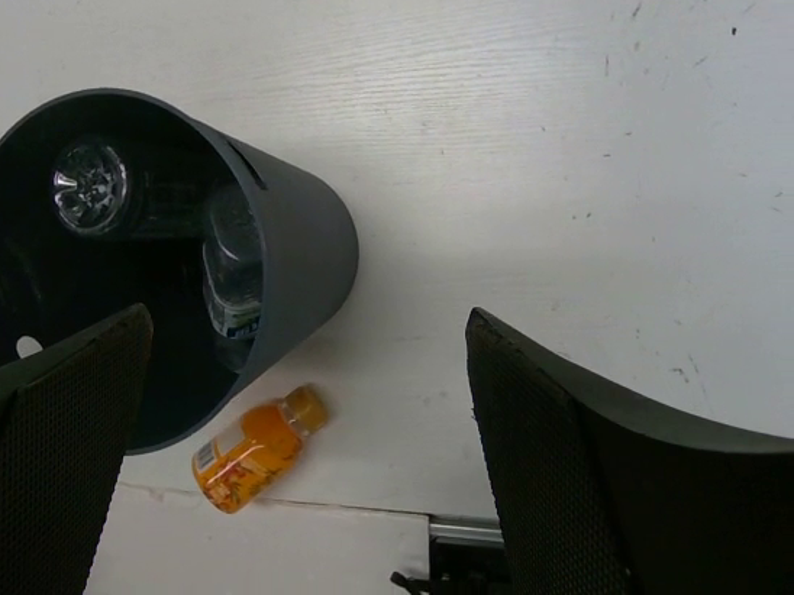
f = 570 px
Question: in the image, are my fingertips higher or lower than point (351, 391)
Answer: higher

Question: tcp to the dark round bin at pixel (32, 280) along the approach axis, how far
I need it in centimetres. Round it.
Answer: 15 cm

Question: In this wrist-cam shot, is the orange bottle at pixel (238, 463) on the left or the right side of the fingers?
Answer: left

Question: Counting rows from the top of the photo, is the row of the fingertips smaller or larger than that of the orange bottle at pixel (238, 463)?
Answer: smaller

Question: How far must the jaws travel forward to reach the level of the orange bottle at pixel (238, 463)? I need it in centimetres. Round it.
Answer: 8 cm

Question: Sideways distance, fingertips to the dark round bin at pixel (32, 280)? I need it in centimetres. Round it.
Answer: 20 cm to the left

